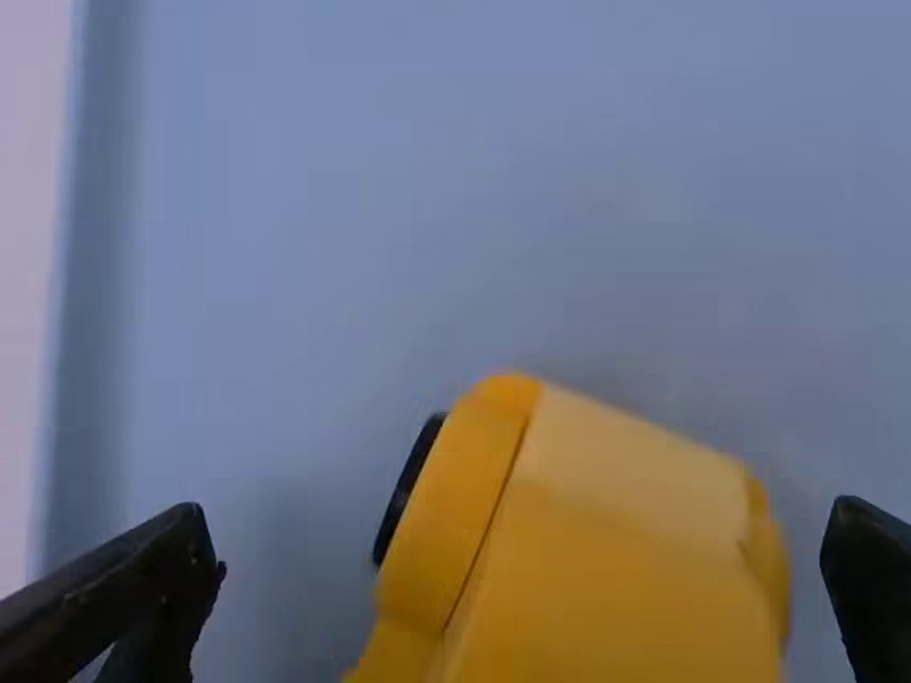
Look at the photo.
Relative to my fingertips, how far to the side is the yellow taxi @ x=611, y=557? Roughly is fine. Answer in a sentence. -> The lateral move that lines the hand up with the yellow taxi @ x=611, y=557 is 0.01 meters to the right.
